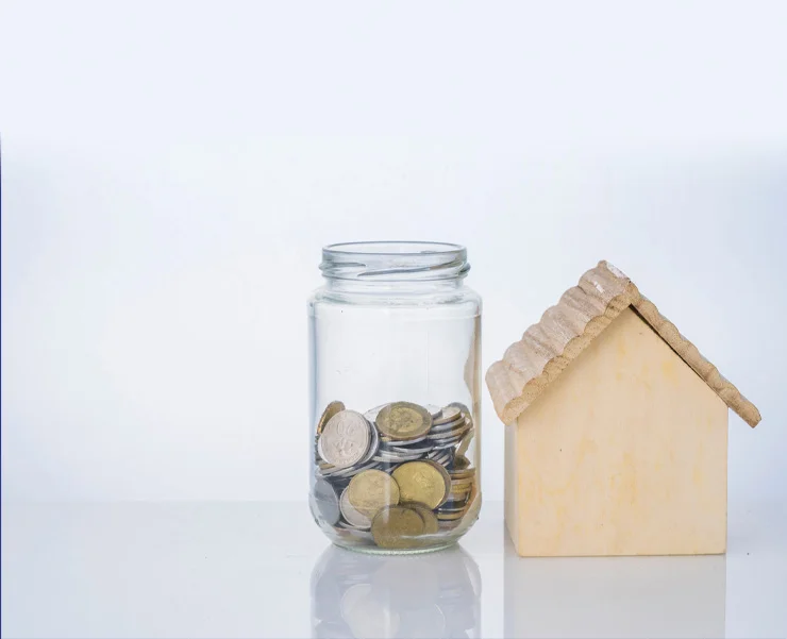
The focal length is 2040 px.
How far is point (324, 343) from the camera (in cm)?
87.5
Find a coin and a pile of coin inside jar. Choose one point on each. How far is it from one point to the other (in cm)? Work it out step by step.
Coin: at (345, 439), depth ≈ 84.8 cm
Pile of coin inside jar: at (396, 472), depth ≈ 84.1 cm
Gap across the image ≈ 2.5 cm
Depth gap = 84.8 - 84.1 = 0.7 cm
Straight-line distance = sqrt(gap across the image^2 + depth gap^2) = sqrt(2.5^2 + 0.7^2) = 2.6 cm
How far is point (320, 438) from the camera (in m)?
0.860
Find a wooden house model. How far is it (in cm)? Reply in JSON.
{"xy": [614, 430], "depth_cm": 84.9}
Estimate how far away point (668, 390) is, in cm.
85.0
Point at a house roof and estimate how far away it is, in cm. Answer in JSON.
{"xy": [575, 338], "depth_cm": 83.4}
